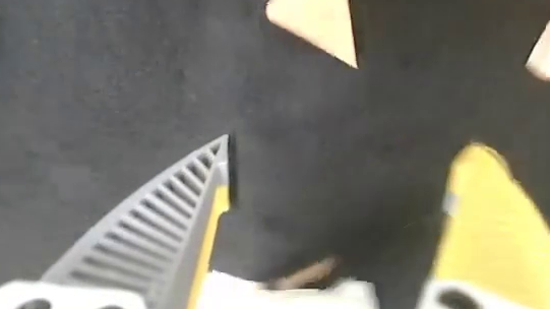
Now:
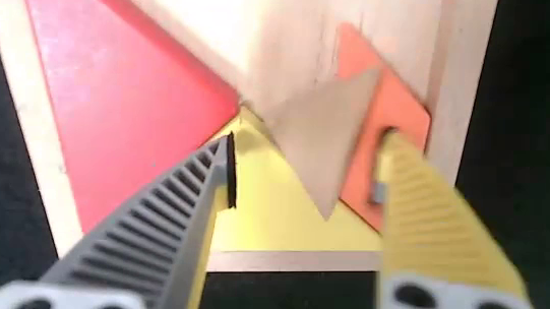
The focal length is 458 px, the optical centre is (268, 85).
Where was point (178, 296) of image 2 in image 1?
on the gripper
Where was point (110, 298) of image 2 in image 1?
on the gripper
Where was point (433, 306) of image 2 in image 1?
on the gripper
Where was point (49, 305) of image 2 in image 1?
on the gripper
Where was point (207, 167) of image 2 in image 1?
on the gripper
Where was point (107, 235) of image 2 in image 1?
on the gripper
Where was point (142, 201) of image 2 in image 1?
on the gripper
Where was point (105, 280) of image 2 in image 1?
on the gripper
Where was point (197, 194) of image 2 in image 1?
on the gripper
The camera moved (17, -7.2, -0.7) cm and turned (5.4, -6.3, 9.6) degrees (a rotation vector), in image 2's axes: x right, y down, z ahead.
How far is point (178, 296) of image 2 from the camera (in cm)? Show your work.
In image 1: it moves with the camera, so can't triangulate
Depth by eye ~ 8.3 cm
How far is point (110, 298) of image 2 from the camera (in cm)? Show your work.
In image 1: it moves with the camera, so can't triangulate
Depth by eye ~ 7.3 cm
